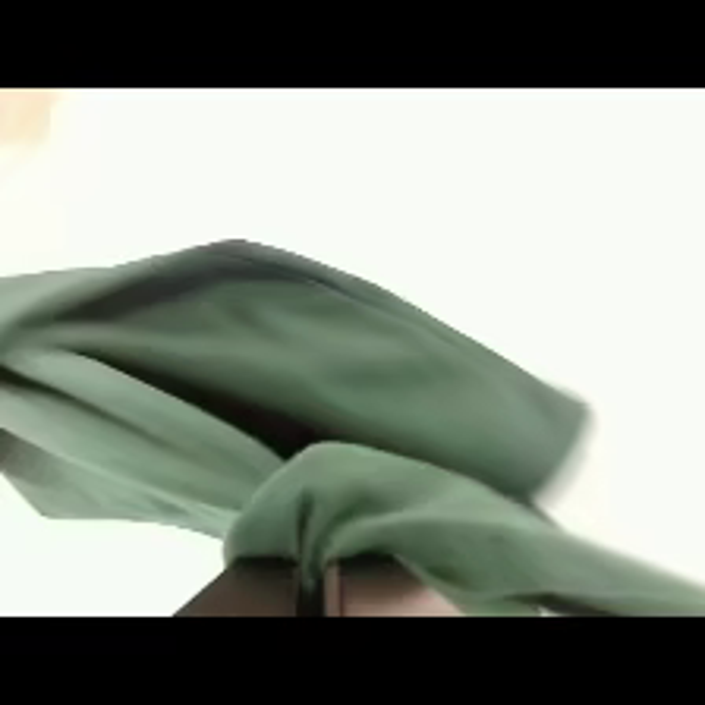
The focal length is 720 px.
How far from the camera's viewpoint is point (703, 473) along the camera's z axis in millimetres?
395
